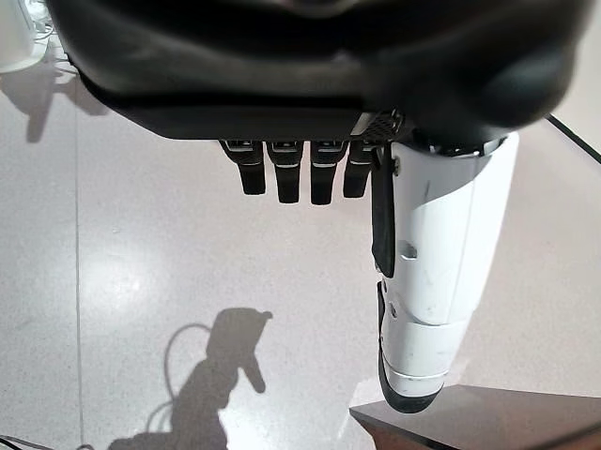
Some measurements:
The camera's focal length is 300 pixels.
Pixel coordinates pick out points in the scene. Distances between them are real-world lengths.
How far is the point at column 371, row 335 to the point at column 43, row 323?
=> About 619 mm.
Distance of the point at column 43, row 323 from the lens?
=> About 540 mm.
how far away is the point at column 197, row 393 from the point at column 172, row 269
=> About 243 mm.
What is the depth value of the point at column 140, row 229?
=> About 666 mm.
